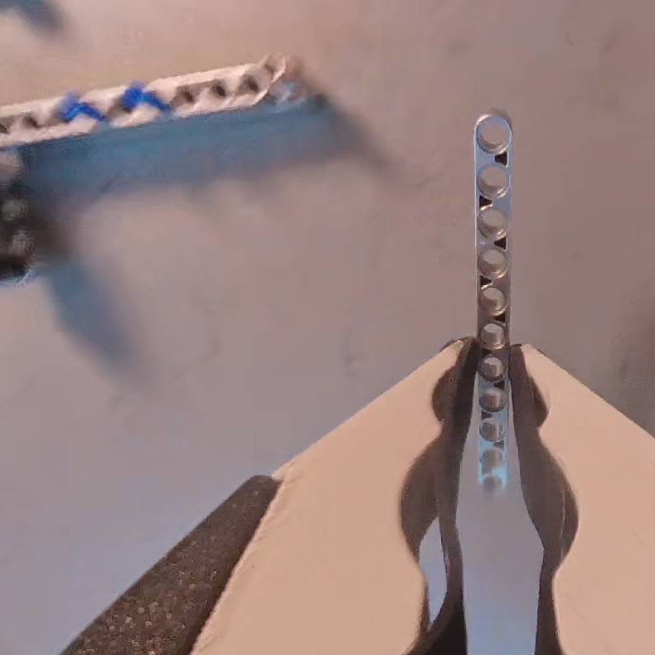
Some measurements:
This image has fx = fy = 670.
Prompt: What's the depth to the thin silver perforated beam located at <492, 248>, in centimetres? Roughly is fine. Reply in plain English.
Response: The depth of the thin silver perforated beam located at <492, 248> is 14 cm.

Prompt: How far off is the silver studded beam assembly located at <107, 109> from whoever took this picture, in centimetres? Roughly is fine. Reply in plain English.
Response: The depth of the silver studded beam assembly located at <107, 109> is 19 cm.

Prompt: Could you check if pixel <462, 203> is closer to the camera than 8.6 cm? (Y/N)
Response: N

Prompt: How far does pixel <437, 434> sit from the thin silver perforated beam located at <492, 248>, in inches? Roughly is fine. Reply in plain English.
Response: The distance of the thin silver perforated beam located at <492, 248> from pixel <437, 434> is about 2 in.

